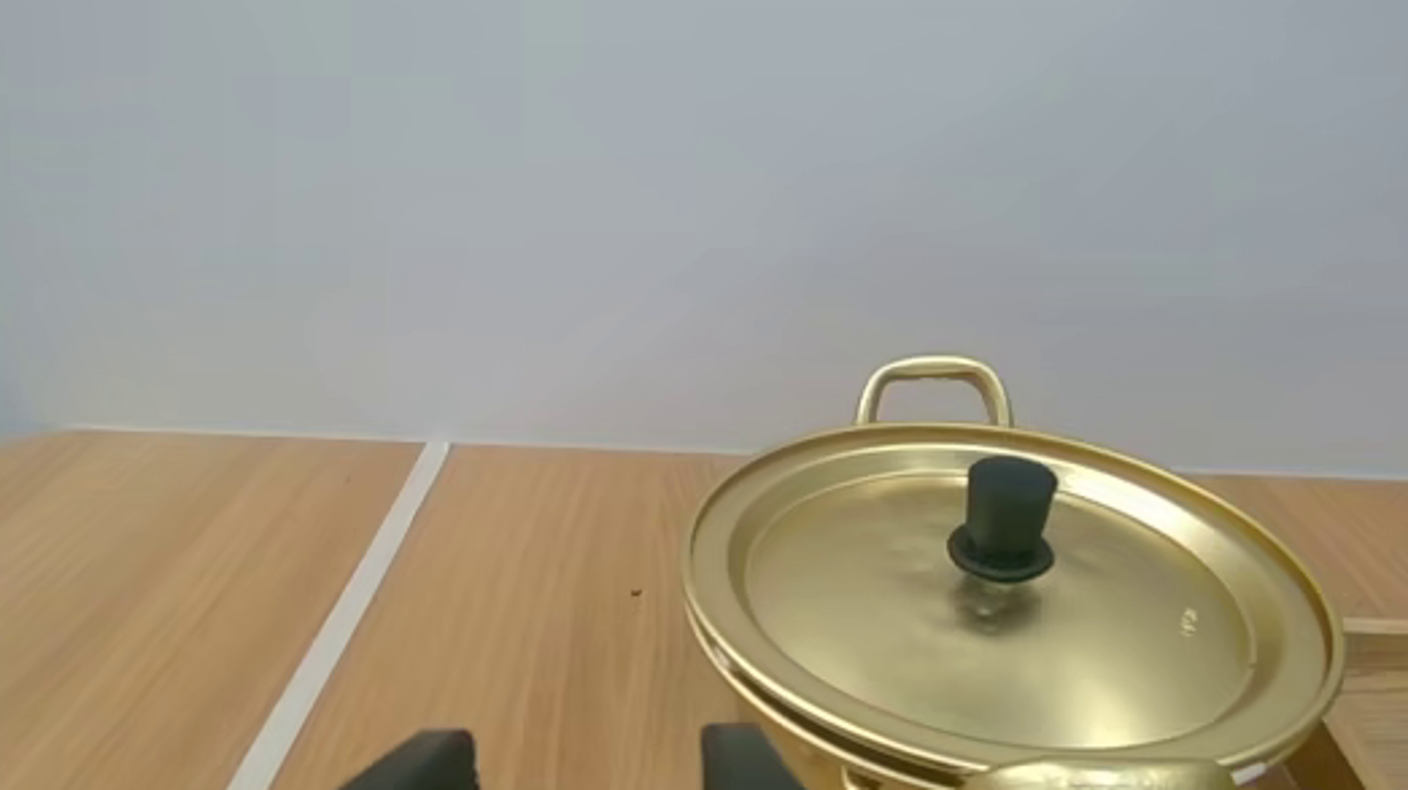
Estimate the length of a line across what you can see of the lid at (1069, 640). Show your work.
Actual size ≈ 16.6 cm
Edge pixels: (750, 462), (1277, 757)
Apparent size = √((1277 - 750)² + (757 - 462)²) = 604 px
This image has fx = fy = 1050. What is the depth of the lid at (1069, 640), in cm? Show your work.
Depth = focal length × actual size / apparent size = 1050 × 16.6 / 604 = 28.9 cm
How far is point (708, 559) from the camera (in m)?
0.287
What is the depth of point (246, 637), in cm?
37.8
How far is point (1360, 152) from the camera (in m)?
0.410
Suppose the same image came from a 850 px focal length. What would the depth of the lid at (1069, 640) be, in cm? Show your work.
Depth = focal length × actual size / apparent size = 850 × 16.6 / 604 = 23.4 cm
